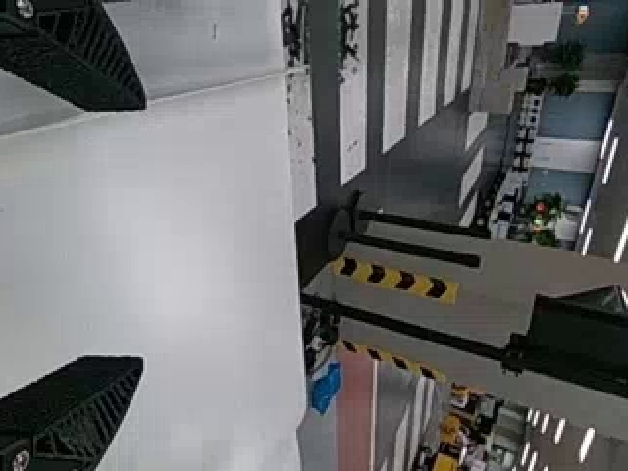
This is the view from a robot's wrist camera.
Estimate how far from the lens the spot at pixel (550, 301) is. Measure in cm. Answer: ~160.1 cm
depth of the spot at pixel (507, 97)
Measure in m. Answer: ~6.028 m
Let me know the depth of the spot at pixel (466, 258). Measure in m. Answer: ~2.357 m
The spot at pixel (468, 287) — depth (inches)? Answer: ~101.1 in
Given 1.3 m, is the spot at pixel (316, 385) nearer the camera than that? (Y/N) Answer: N
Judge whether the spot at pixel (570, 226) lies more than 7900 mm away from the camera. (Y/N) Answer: Y
